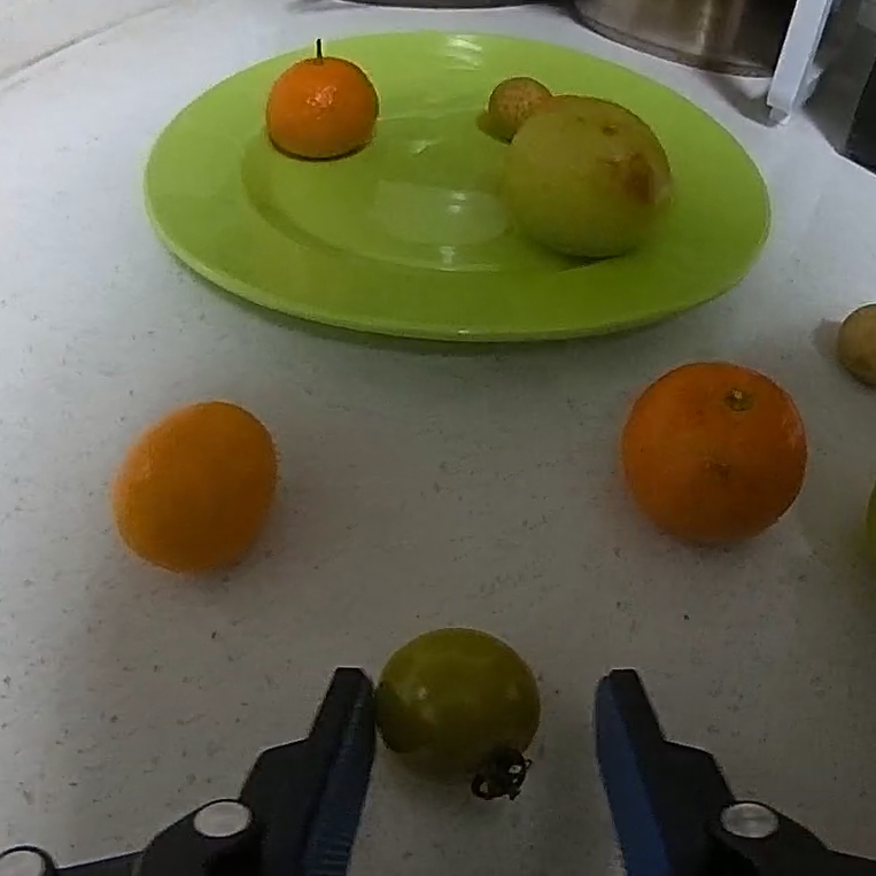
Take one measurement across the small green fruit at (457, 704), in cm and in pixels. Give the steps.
Physical span ≈ 2.4 cm
Opposite edges: (426, 633), (483, 763)
Apparent span = √((483 - 426)² + (763 - 633)²) = 142 px
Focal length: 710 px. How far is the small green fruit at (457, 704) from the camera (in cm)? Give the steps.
Depth = focal length × physical span / apparent span = 710 × 2.4 / 142 = 12.0 cm
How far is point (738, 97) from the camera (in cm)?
32.7
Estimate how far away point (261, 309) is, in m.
0.193
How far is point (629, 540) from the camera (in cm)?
16.1
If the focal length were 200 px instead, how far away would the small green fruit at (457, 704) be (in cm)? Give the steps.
Depth = focal length × physical span / apparent span = 200 × 2.4 / 142 = 3.4 cm
